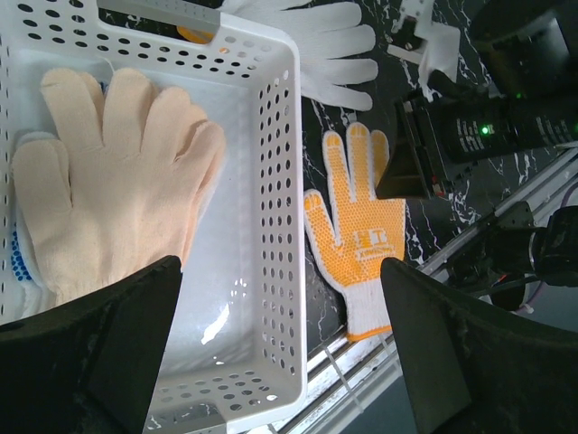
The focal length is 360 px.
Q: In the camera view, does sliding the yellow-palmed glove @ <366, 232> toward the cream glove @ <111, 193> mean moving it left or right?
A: left
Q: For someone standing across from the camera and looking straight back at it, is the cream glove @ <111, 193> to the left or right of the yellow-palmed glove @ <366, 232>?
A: right
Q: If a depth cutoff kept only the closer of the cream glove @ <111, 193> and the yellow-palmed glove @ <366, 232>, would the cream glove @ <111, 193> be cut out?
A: no
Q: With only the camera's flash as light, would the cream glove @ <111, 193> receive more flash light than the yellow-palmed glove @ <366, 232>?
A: yes
